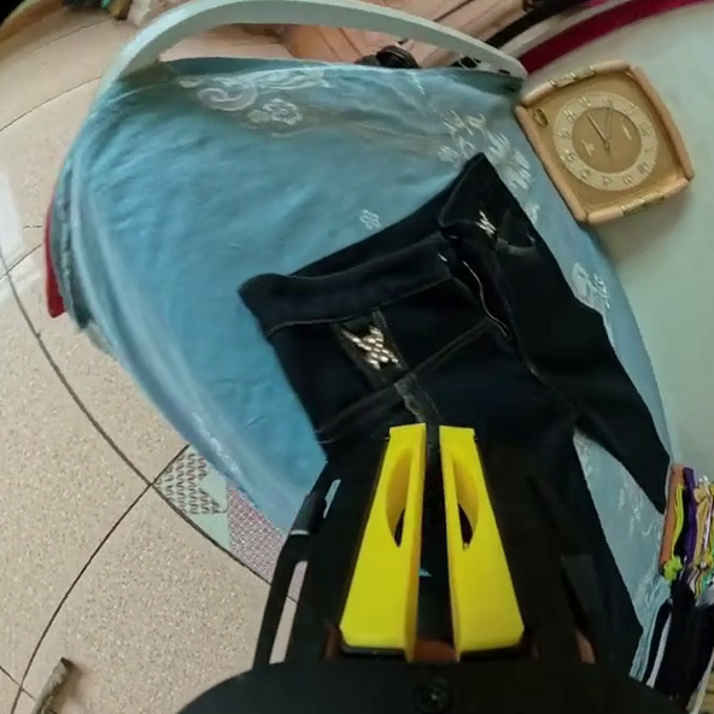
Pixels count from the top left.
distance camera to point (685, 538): 79.9 cm
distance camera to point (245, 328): 32.7 cm
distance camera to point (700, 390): 96.5 cm
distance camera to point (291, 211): 38.4 cm
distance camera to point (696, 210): 75.1 cm
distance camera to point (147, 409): 91.2 cm
